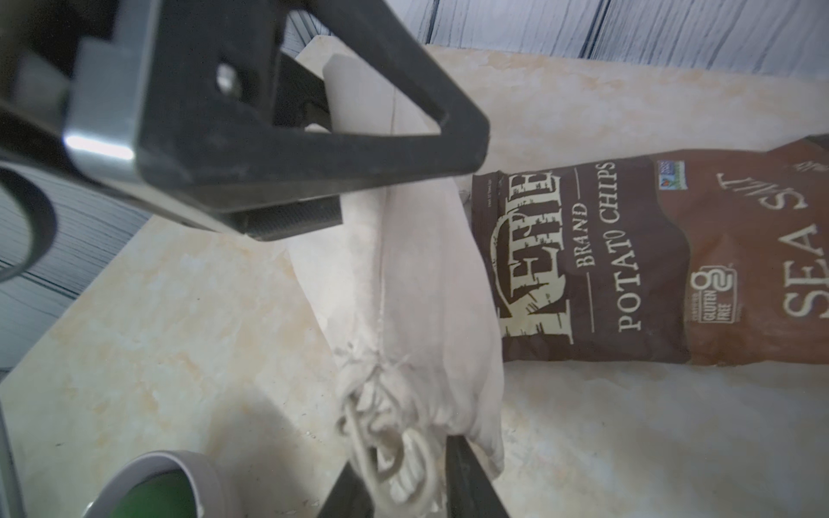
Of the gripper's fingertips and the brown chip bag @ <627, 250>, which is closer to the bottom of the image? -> the gripper's fingertips
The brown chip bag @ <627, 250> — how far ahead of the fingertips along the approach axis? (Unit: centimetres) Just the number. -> 11.3
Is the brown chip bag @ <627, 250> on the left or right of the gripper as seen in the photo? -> right
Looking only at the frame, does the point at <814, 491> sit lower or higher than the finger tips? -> lower
